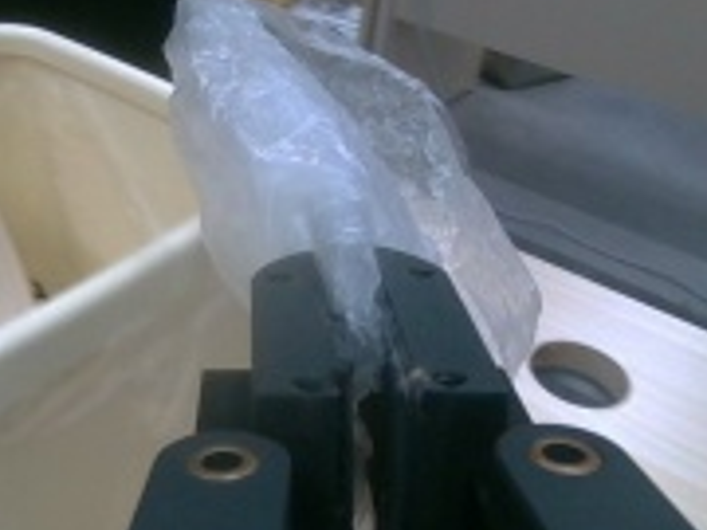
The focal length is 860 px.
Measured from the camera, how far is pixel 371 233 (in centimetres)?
12.0

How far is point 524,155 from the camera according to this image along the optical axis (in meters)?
2.127

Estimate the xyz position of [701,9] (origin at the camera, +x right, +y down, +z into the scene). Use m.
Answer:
(0.583, -0.433, 1.510)

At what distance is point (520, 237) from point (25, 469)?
1.663 metres

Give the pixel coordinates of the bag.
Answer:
(331, 159)

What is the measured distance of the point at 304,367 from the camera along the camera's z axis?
83 millimetres

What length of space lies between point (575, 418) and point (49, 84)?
11.03 inches

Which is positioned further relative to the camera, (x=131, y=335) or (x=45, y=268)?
(x=45, y=268)

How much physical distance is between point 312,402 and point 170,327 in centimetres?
16.4

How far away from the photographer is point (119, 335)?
0.710 feet

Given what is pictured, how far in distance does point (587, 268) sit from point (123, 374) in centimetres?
162.2

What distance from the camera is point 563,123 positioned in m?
2.300

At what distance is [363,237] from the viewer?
116 millimetres

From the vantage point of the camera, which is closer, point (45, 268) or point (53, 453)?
point (53, 453)

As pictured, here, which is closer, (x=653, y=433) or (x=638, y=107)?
(x=653, y=433)

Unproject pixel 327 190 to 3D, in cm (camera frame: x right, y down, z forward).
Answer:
(-0.4, -1.1, 12.6)

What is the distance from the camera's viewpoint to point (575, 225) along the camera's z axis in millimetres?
1885

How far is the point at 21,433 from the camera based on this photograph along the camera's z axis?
0.202 meters
